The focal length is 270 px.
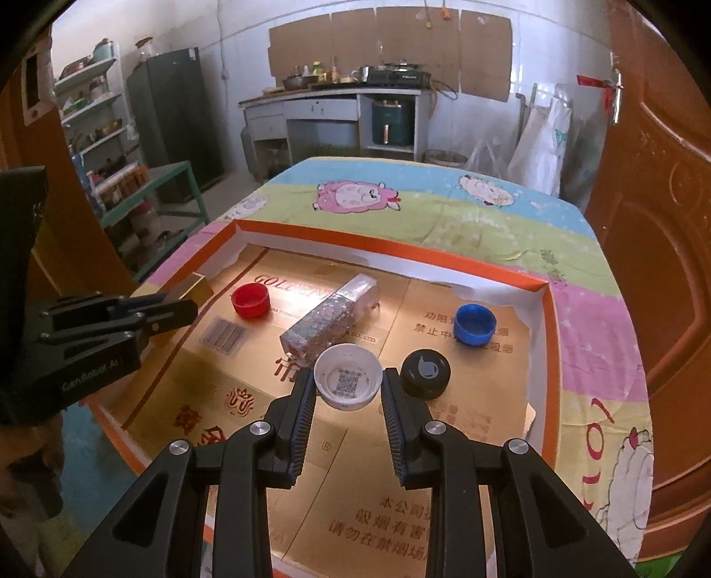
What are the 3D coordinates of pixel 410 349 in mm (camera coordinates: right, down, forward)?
(40, 30, 176)

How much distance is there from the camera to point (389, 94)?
117.3 centimetres

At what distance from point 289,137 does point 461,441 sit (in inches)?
74.39

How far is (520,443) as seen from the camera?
64mm

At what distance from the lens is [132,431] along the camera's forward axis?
0.138m

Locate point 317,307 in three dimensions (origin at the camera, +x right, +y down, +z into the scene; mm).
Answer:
(-21, 2, 178)

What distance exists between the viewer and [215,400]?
15.9cm

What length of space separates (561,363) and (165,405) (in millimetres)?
262

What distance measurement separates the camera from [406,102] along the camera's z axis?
1197 mm

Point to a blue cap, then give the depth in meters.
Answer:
(476, 324), 0.175 meters

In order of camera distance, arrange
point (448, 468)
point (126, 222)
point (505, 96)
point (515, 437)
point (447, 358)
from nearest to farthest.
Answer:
point (448, 468)
point (515, 437)
point (447, 358)
point (505, 96)
point (126, 222)

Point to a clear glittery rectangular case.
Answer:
[329, 317]

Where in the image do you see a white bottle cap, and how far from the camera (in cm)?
(348, 376), 11.9 cm

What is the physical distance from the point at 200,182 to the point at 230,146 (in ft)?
1.576

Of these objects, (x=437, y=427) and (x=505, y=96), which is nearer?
(x=437, y=427)

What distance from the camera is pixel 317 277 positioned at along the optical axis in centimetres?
23.3

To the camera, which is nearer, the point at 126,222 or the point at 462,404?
the point at 462,404

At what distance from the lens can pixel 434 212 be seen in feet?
1.001

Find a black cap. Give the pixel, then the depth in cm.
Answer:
(426, 372), 14.8 cm

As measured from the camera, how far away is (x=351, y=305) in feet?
0.591

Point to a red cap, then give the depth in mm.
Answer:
[250, 300], 207 mm

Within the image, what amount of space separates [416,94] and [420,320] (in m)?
1.383
